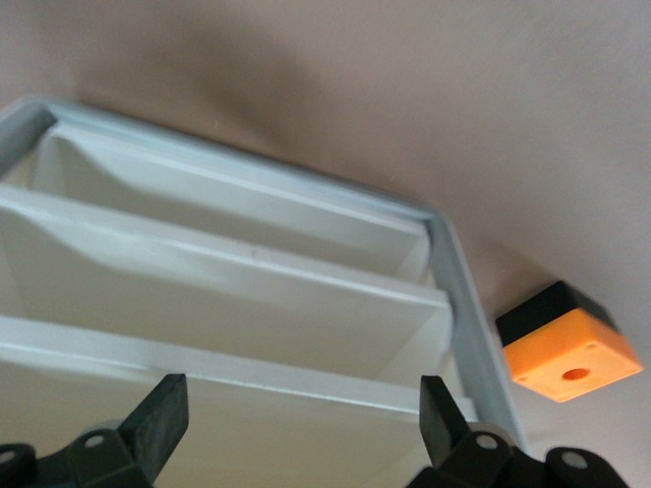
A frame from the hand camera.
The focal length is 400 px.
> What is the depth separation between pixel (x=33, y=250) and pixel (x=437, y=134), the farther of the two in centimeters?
approx. 5.6 cm
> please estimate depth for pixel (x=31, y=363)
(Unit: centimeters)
approx. 15.0 cm
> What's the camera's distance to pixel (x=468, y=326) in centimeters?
approx. 22.7 cm
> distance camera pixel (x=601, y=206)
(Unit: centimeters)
approx. 29.1 cm
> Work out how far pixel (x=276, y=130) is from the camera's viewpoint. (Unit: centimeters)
approx. 25.9 cm
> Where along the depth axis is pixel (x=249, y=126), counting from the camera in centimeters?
approx. 25.7 cm
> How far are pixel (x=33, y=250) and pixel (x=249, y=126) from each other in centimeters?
approx. 14.1 cm
